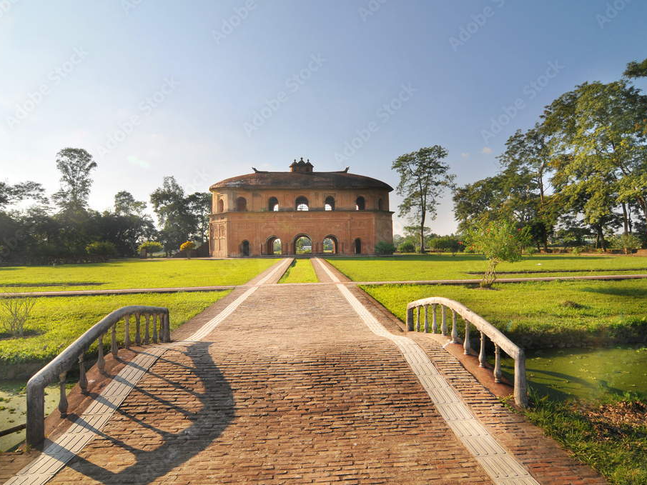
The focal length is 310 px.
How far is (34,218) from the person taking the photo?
112 feet

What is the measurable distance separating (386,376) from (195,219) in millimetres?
50970

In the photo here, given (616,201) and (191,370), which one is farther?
(616,201)

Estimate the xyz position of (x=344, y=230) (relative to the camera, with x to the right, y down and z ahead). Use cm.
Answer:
(239, -138, 3592)

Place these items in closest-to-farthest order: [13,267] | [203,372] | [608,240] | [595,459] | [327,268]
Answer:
1. [595,459]
2. [203,372]
3. [327,268]
4. [13,267]
5. [608,240]

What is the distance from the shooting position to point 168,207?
48.0m

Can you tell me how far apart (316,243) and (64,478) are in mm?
33063

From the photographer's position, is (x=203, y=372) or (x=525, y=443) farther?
(x=203, y=372)

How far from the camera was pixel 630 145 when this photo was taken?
21.4 metres

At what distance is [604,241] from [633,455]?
43.9 metres

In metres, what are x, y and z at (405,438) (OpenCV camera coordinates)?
(0.75, 1.80, 2.85)

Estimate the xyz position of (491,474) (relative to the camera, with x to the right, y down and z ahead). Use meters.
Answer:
(1.30, 1.80, 2.40)

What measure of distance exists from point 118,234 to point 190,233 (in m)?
10.8

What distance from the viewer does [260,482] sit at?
2341mm

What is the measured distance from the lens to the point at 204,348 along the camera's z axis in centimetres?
470

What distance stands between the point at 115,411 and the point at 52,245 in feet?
117

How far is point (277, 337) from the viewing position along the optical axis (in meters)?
5.53

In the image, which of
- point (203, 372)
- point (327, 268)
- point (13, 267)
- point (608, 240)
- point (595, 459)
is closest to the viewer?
point (595, 459)

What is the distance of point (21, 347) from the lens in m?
5.46

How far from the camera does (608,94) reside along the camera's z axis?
21.6m

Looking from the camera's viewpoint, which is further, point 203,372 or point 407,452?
point 203,372

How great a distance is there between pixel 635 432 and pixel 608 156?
26465 mm

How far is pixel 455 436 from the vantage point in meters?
2.89
